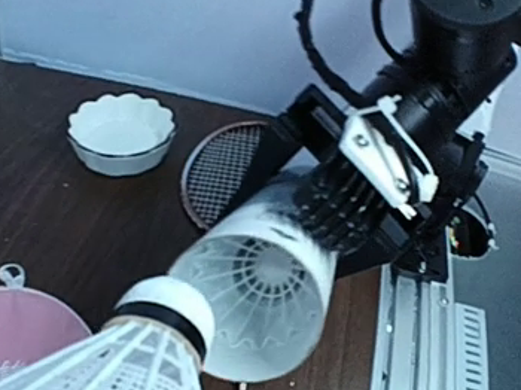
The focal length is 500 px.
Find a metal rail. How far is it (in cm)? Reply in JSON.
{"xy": [435, 384], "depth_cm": 42.3}
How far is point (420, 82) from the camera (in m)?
0.249
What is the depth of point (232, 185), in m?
0.616
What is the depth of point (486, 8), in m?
0.179
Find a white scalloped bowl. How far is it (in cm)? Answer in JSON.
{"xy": [121, 133], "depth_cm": 66.3}
